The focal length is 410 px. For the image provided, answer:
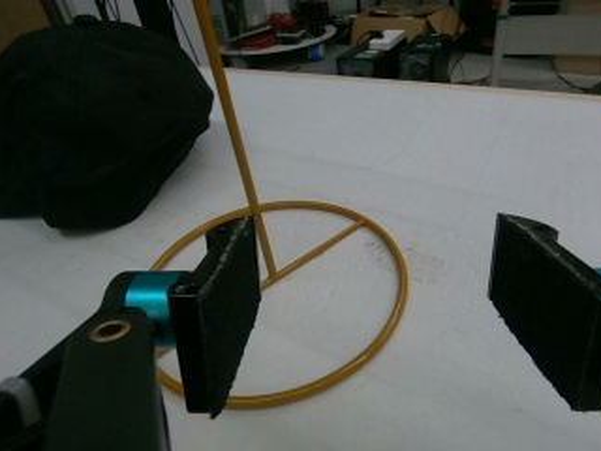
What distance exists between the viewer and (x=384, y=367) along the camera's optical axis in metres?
0.182

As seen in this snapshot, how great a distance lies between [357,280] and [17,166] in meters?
0.255

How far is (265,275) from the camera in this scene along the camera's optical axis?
0.244 meters

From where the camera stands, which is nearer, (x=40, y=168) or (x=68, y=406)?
(x=68, y=406)

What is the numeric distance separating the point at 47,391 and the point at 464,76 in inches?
102.40

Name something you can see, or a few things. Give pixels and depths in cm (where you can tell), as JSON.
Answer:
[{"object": "white mat", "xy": [517, 141], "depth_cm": 33.2}, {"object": "gold wire stand", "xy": [269, 277]}]

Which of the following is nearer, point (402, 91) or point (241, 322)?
point (241, 322)

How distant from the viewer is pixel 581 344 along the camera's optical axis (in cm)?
6.8

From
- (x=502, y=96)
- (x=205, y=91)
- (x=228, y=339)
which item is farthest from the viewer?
(x=502, y=96)

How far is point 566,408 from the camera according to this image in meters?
0.154

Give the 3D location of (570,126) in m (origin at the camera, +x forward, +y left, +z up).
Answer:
(0.341, -0.239, 0.087)

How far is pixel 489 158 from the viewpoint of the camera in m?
0.317

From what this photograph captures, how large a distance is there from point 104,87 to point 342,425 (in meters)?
0.260

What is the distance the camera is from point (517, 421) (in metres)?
0.153

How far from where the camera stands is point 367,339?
196 millimetres

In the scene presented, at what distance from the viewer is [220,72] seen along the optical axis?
172 millimetres

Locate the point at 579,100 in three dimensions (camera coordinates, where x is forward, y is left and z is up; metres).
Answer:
(0.380, -0.276, 0.124)

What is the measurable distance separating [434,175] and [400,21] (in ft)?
8.206
